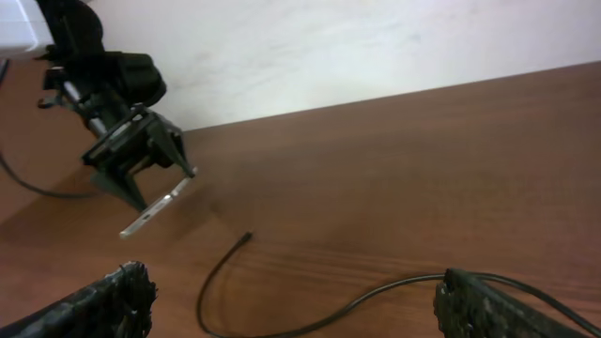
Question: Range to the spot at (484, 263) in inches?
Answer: 10.2 in

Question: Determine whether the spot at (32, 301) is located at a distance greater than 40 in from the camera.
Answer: no

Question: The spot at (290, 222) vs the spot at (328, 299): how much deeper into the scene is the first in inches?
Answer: 4.2 in

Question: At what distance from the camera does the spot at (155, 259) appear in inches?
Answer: 16.5 in

